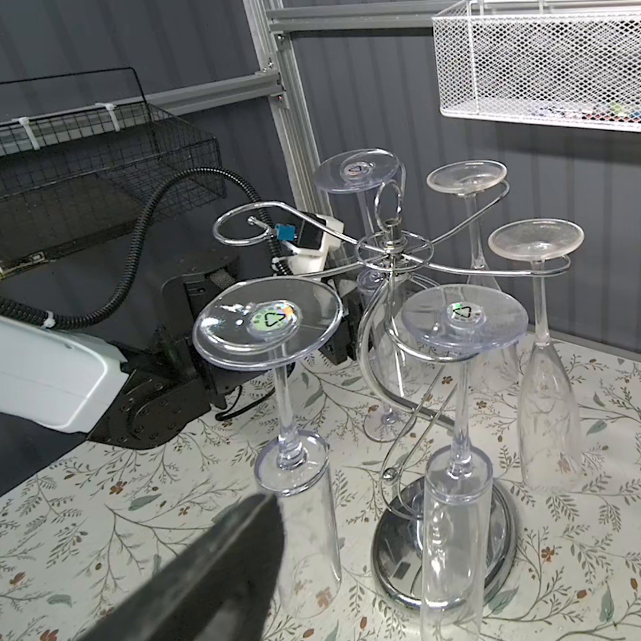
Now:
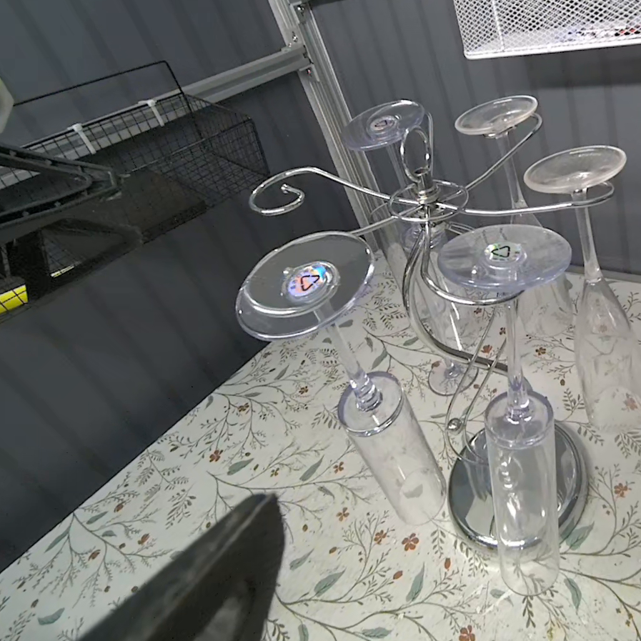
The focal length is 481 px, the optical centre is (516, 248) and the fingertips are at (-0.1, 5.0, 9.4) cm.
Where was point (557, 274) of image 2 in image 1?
[513, 339]
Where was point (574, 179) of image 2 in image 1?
[535, 249]
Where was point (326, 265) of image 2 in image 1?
[290, 305]
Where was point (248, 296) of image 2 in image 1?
[205, 326]
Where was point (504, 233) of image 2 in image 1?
[466, 293]
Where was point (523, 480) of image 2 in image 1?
[452, 537]
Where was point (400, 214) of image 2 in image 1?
[366, 260]
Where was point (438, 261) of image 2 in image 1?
[402, 315]
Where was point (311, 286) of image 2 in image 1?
[275, 323]
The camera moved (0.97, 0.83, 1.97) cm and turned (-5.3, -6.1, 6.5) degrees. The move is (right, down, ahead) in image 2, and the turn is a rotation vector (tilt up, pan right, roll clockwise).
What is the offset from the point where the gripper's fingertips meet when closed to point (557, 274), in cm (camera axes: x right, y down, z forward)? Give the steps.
Match in image 1: (513, 339)
Lens distortion: small, but non-square pixels can throw off triangulation
Depth ≈ 24.2 cm
Right of the camera = (x − centre x) × depth ÷ focal length = (557 − 516) × 24.2 ÷ 481 = 2.1 cm
Down from the camera = (y − centre y) × depth ÷ focal length = (274 − 248) × 24.2 ÷ 481 = 1.3 cm
Offset = (right, down, depth) − fingertips = (2.1, 1.3, 24.2) − (-0.1, 5.0, 9.4) = (2.2, -3.7, 14.8) cm
Between the fingers? no
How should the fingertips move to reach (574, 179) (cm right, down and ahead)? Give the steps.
Match in image 1: (535, 249)
Lens distortion: small, but non-square pixels can throw off triangulation
Depth ≈ 32.0 cm
Right of the camera ≈ 3.9 cm
Down from the camera ≈ -4.3 cm
Offset = (right, down, depth) − fingertips = (3.9, -4.3, 32.0) − (-0.1, 5.0, 9.4) = (4.0, -9.3, 22.6) cm
Between the fingers? no
